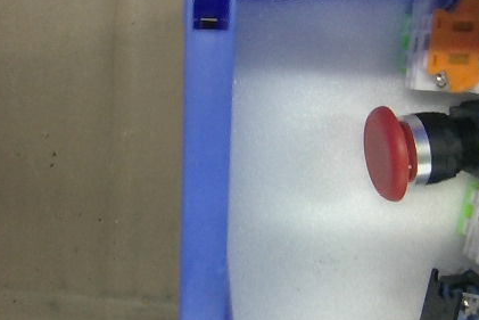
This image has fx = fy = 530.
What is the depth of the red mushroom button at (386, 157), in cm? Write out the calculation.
Real span ~ 3.8 cm
Opposite edges: (378, 107), (394, 201)
Apparent span = sqrt((394 - 378)**2 + (201 - 107)**2) = 95 px
Depth = focal length * real span / apparent span = 530 * 3.8 / 95 = 21.2 cm
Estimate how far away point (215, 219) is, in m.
0.124
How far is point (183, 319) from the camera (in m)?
0.130
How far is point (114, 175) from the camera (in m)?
0.261
